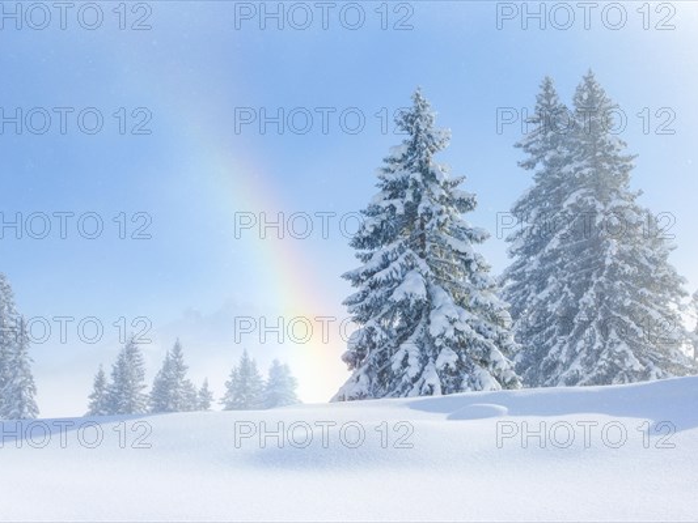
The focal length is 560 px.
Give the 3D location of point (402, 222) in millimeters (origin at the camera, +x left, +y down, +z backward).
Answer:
(-1632, -1171, -17043)

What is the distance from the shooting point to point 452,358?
48.8 feet

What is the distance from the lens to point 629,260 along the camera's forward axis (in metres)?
18.9

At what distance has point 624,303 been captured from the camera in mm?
18004

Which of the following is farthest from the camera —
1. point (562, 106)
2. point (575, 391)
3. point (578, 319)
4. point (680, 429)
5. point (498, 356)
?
point (562, 106)

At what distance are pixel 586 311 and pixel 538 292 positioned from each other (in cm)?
234

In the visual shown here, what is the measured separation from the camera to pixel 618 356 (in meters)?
17.6

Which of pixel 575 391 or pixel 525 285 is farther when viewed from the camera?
pixel 525 285

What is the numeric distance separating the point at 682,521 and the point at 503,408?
11.4 ft

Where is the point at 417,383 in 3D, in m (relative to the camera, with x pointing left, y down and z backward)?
(-1.80, 3.24, -14.86)

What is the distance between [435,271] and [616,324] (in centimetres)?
660

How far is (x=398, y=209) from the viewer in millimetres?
16453

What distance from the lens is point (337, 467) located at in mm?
5246

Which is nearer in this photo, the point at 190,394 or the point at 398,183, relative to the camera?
the point at 398,183

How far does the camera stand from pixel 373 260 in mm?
16331

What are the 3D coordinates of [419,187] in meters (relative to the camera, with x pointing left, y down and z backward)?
(-2.12, -2.21, -16.78)

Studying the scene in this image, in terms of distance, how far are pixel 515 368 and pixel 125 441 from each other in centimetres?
1684

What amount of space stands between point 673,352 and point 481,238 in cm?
819

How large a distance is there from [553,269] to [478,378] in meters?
6.93

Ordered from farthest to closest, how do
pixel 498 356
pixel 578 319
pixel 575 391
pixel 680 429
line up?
pixel 578 319
pixel 498 356
pixel 575 391
pixel 680 429

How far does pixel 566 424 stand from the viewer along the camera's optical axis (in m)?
6.13

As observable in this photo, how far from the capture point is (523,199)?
72.7ft
